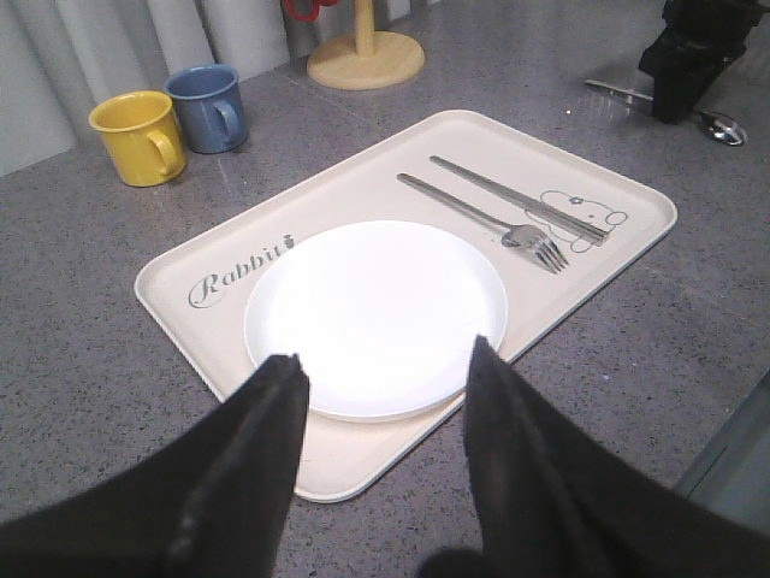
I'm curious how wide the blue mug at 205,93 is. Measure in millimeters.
about 63mm

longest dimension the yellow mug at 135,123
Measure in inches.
about 3.7in

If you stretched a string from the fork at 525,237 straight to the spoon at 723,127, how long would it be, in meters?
about 0.260m

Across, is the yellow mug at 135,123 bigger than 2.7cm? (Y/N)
Y

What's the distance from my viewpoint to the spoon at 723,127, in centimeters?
about 57.8cm

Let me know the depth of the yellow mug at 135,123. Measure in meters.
about 0.586m

